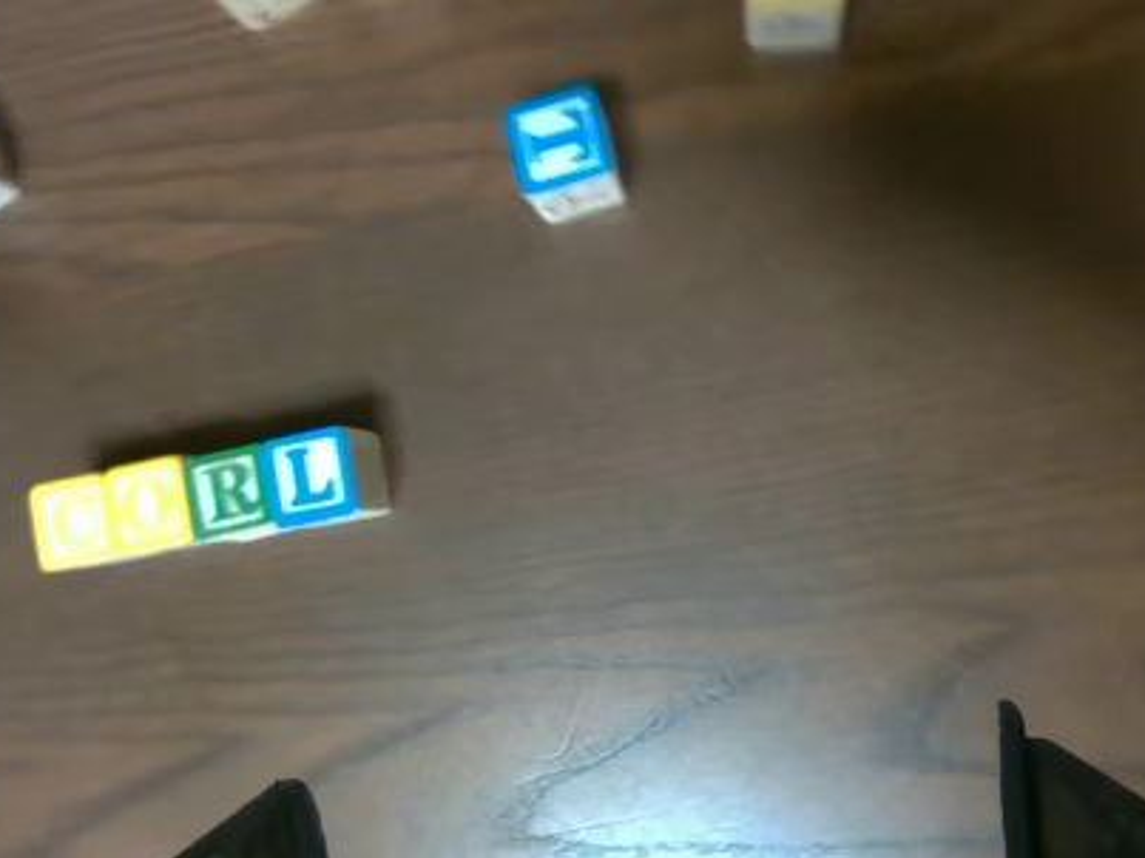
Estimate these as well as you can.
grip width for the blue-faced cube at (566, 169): 31 millimetres
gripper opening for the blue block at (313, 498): 32 millimetres
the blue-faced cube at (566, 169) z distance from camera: 293 millimetres
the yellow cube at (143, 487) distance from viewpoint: 313 millimetres
